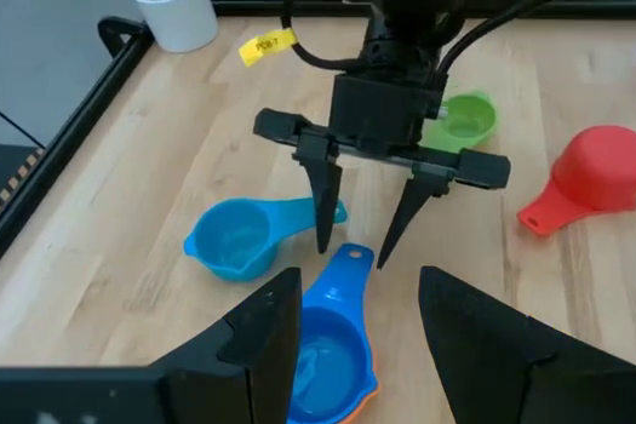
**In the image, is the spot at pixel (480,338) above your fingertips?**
No.

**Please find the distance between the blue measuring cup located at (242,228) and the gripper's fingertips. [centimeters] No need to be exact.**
28cm.

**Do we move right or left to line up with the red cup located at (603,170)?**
Right.

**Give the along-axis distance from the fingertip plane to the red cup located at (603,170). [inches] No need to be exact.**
9in.

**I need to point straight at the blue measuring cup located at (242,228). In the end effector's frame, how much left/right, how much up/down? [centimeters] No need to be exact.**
9cm left; 8cm down.

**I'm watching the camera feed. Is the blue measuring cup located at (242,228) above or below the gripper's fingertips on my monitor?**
Above.

